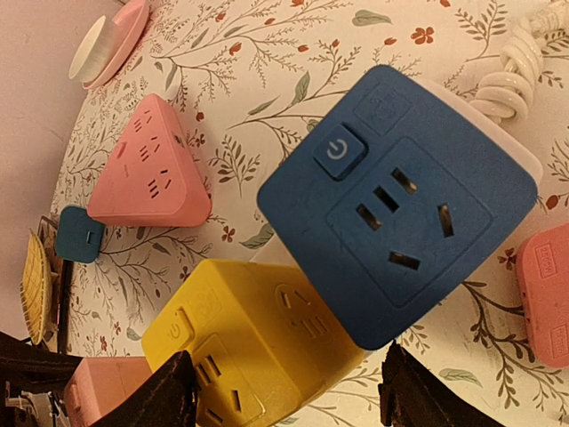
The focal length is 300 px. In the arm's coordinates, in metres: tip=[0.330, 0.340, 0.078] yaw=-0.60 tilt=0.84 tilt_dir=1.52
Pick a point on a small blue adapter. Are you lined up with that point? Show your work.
Small blue adapter: at (405, 187)
Where the gripper would land if it went straight down: (289, 367)
Offset right in the image ≈ 0.045 m
Offset up in the image ≈ 0.050 m
Image right, in the arm's axes = (cos(yaw), sin(yaw)) = (cos(-0.60), sin(-0.60)) = (0.825, -0.565)
Image up, in the arm's axes = (-sin(yaw), cos(yaw)) = (0.565, 0.825)
Move = offset right × image right + offset up × image up = 0.045 × (0.825, -0.565) + 0.050 × (0.565, 0.825) = (0.065, 0.016) m
Goal = tip + move = (0.330, 0.340) + (0.065, 0.016) = (0.395, 0.356) m
Distance to move = √(0.065² + 0.016²) = 0.067 m
Lined up (within 0.02 m)? 0.067 ≥ 0.02, so no
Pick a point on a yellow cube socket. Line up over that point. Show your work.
Yellow cube socket: at (268, 346)
Where the gripper would land if it went straight down: (289, 367)
Offset right in the image ≈ 0.003 m
Offset up in the image ≈ 0.010 m
Image right, in the arm's axes = (cos(yaw), sin(yaw)) = (cos(-0.60), sin(-0.60)) = (0.825, -0.565)
Image up, in the arm's axes = (-sin(yaw), cos(yaw)) = (0.565, 0.825)
Move = offset right × image right + offset up × image up = 0.003 × (0.825, -0.565) + 0.010 × (0.565, 0.825) = (0.008, 0.007) m
Goal = tip + move = (0.330, 0.340) + (0.008, 0.007) = (0.338, 0.347) m
Distance to move = √(0.008² + 0.007²) = 0.011 m
Lined up before moving (within 0.02 m)? 0.011 < 0.02, so yes
